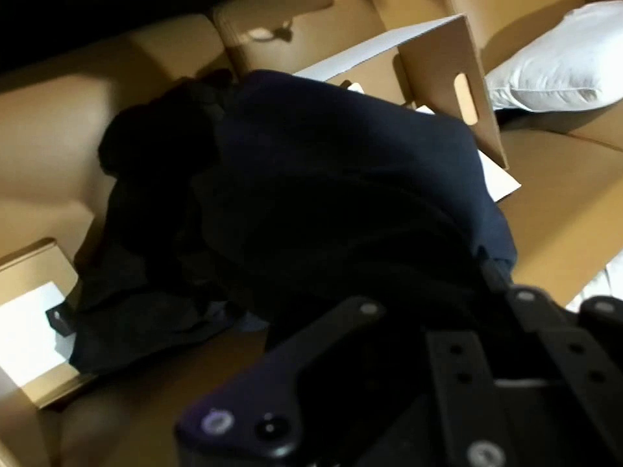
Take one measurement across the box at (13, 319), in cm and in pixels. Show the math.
Actual size ≈ 20.7 cm
Edges: (7, 262), (23, 394)
Size in pixels = sqrt((23 - 7)^2 + (394 - 262)^2) = 133 px
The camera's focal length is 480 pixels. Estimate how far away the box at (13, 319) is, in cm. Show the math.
Depth = focal length * actual size / size in pixels = 480 * 20.7 / 133 = 74.7 cm
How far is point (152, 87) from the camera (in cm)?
84.4
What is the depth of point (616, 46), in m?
1.110
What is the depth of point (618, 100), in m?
1.178
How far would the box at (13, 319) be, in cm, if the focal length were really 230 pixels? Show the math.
Depth = focal length * actual size / size in pixels = 230 * 20.7 / 133 = 35.8 cm
